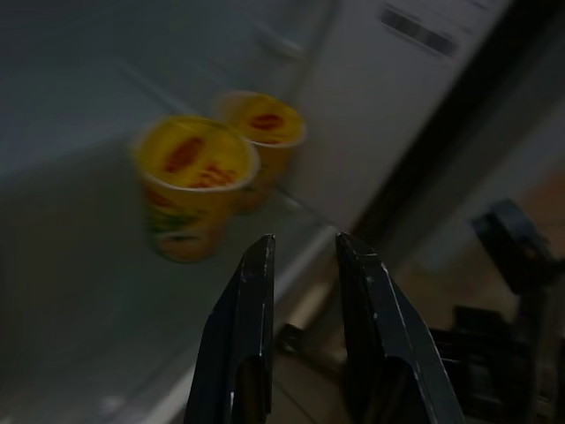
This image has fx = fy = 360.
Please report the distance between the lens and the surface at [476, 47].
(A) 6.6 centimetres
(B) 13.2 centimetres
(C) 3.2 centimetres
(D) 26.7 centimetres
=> (D)
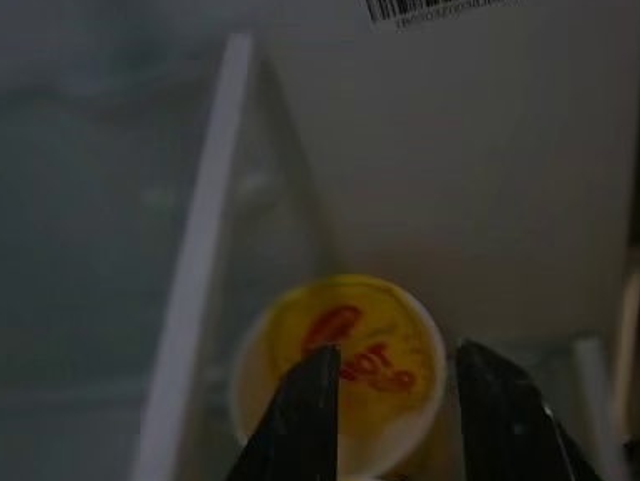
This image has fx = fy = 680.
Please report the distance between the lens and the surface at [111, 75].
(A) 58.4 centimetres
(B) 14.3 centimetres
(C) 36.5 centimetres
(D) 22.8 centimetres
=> (D)
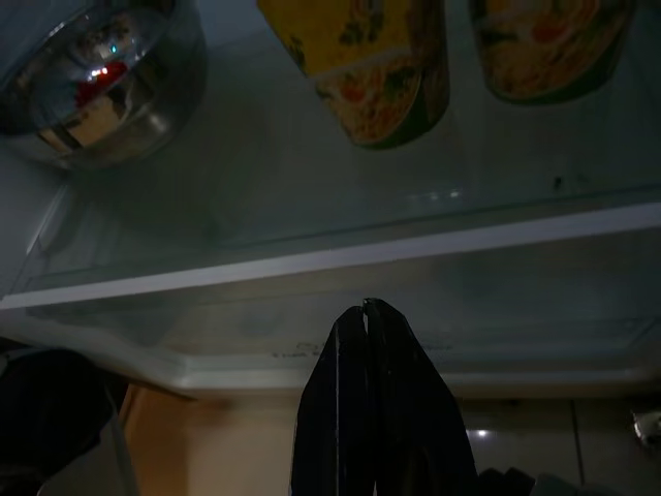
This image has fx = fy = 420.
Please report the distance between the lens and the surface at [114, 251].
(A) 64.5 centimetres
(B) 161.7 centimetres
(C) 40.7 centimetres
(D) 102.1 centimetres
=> (C)
